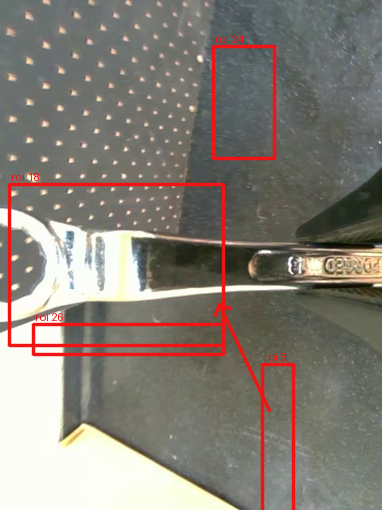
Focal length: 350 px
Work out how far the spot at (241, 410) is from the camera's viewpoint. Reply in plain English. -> From the look of it, the spot at (241, 410) is 48.0 centimetres from the camera.
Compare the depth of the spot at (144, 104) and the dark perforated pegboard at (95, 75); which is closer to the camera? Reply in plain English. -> From the camera's viewpoint, the closer of the spot at (144, 104) and the dark perforated pegboard at (95, 75) is the dark perforated pegboard at (95, 75).
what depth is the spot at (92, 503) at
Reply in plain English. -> From where the picture was taken, the spot at (92, 503) is about 51.7 centimetres away.
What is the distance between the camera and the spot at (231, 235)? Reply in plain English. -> The distance between the lens and the spot at (231, 235) is 43.7 centimetres.
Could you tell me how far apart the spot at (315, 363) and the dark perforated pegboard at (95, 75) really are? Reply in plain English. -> A string stretched from the spot at (315, 363) to the dark perforated pegboard at (95, 75) would measure 38.5 centimetres.
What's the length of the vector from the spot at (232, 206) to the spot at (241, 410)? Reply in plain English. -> The actual distance between the spot at (232, 206) and the spot at (241, 410) is close to 28.8 centimetres.
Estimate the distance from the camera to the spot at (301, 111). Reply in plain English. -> The spot at (301, 111) appears at a camera distance of 37.1 centimetres.
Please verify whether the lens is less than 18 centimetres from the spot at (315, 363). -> no
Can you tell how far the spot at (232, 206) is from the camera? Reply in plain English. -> The spot at (232, 206) is at a depth of 42.8 centimetres.
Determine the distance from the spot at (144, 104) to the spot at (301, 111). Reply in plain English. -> distance from the spot at (144, 104) to the spot at (301, 111) is roughly 16.4 centimetres
